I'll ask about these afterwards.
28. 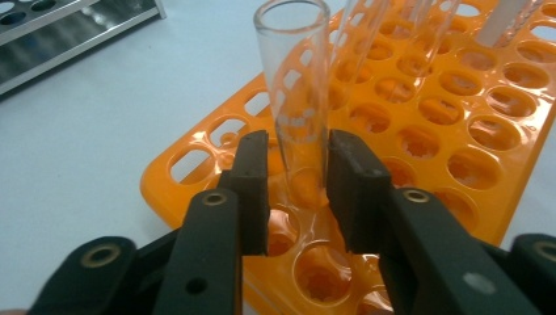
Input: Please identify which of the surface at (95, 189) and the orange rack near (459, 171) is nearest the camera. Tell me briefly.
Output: It's the orange rack near (459, 171).
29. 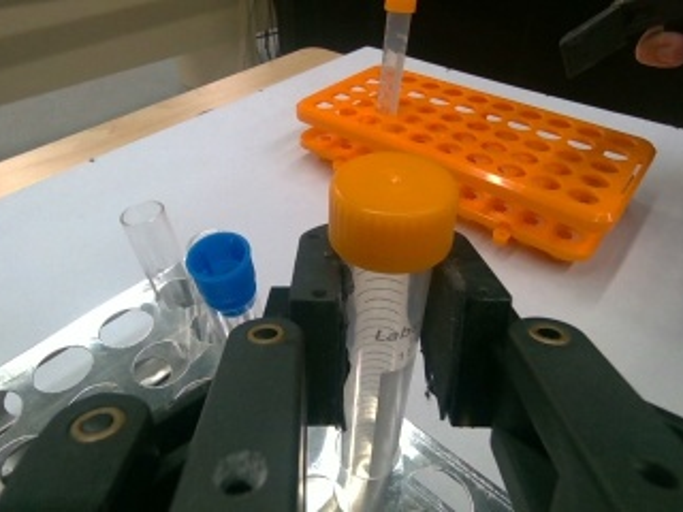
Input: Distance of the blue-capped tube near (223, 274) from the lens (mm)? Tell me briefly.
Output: Approximately 119 mm.
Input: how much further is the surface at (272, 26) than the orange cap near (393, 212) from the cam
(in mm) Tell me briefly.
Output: Depth difference is 1625 mm.
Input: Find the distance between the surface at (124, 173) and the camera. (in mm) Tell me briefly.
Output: Roughly 380 mm.
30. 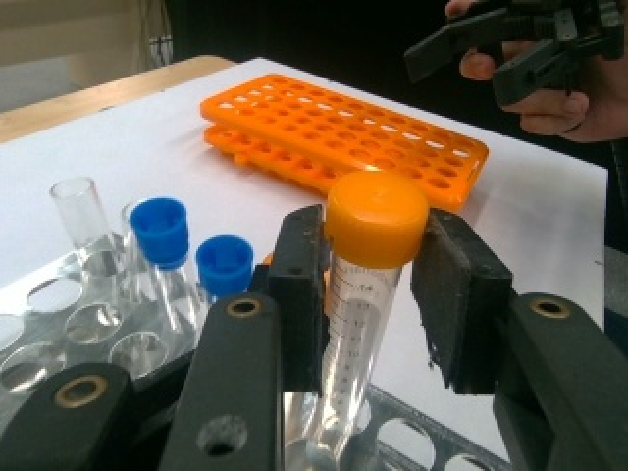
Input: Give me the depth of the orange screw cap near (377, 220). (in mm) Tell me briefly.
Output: Maybe 86 mm.
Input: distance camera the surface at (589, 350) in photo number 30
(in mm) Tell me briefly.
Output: That's 61 mm.
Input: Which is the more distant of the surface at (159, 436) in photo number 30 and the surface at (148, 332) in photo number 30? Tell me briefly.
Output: That would be the surface at (148, 332) in photo number 30.
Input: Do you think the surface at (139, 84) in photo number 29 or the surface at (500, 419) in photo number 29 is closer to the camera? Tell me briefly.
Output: Looks like the surface at (500, 419) in photo number 29.
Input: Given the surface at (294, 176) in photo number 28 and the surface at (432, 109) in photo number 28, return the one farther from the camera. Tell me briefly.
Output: The surface at (432, 109) in photo number 28 is further.
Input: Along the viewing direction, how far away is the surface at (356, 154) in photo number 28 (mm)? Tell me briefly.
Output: That's 82 mm.
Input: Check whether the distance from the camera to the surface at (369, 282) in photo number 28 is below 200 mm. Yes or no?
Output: Yes
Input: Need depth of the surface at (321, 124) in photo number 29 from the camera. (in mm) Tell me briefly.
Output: Maybe 360 mm.
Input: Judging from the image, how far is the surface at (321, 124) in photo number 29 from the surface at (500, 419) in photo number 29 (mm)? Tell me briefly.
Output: It's about 311 mm.
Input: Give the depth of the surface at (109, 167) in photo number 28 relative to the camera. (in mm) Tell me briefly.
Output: Roughly 181 mm.
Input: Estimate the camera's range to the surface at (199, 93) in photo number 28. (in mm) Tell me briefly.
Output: That's 215 mm.
